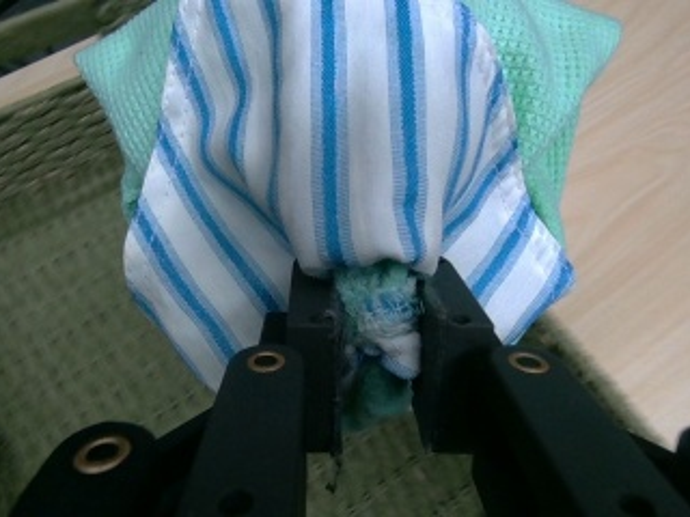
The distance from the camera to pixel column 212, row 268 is 4.2 inches.
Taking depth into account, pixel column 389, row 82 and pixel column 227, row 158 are 1.4 inches apart.
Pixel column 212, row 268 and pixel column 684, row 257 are 13.4 inches apart.
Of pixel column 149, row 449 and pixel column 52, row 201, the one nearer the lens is pixel column 149, row 449.
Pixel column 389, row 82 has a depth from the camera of 3.1 inches.
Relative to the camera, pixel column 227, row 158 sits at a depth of 3.6 inches.
